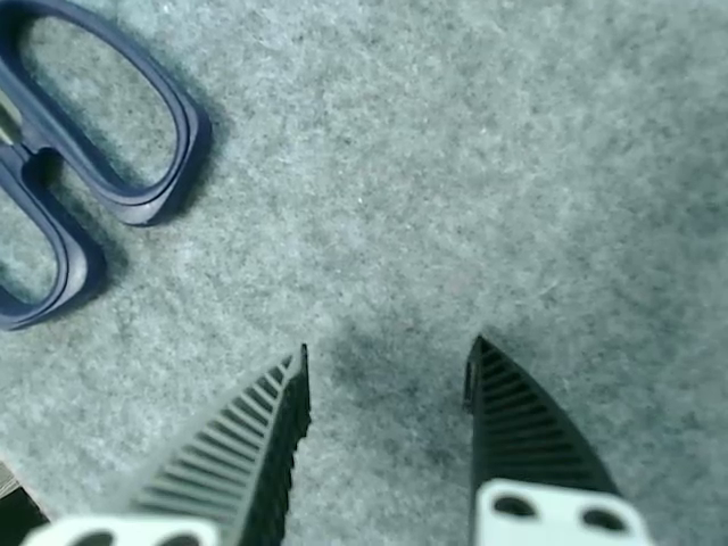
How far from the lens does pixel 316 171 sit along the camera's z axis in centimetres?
12.1

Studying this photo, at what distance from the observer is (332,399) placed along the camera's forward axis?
0.413ft

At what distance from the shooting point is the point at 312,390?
0.127 metres

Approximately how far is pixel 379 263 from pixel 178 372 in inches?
2.30

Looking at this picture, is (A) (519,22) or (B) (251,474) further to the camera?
(A) (519,22)

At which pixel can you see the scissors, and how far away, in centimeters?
(68, 217), 12.5 centimeters

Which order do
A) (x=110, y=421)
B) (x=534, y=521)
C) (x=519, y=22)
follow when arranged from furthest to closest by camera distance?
(x=110, y=421)
(x=519, y=22)
(x=534, y=521)

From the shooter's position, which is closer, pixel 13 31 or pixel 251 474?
pixel 251 474

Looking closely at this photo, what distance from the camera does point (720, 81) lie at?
0.109 meters

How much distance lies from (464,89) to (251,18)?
5.2 cm

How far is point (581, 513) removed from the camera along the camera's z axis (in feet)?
0.233

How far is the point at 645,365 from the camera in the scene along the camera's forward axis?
0.117 meters

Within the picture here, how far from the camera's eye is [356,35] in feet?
0.385

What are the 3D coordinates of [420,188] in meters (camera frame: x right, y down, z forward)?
(0.014, -0.020, 0.119)

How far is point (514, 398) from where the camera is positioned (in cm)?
9.7

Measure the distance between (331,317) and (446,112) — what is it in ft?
0.180

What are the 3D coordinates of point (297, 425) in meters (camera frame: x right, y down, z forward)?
(-0.013, 0.031, 0.105)

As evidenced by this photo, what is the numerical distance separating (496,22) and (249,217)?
71 mm
